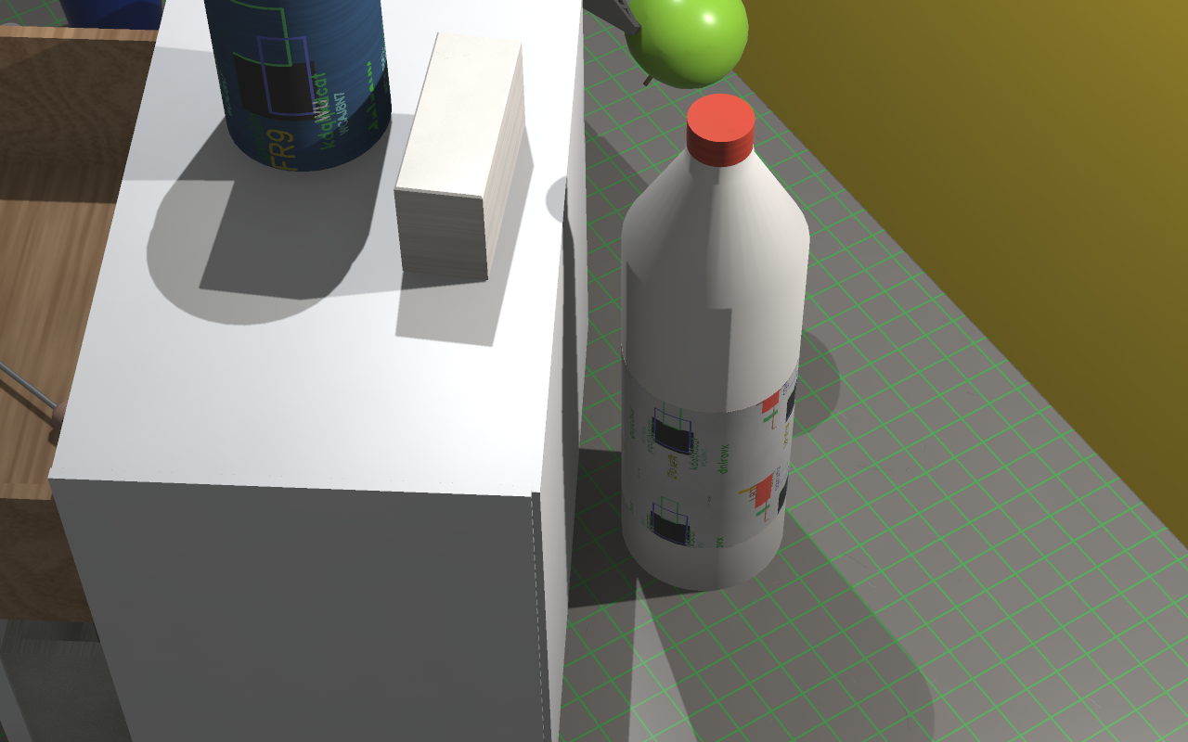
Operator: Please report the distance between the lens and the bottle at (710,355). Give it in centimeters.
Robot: 110.3 cm.
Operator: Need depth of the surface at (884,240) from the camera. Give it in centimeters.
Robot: 141.3 cm.
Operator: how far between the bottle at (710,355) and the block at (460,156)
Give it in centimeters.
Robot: 16.1 cm.
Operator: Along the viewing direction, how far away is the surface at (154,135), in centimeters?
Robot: 111.1 cm.
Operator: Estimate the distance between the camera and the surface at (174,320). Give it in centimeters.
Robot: 104.0 cm.
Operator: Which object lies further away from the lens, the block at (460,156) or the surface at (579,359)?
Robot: The surface at (579,359).
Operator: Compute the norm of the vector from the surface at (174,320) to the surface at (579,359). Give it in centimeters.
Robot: 30.1 cm.
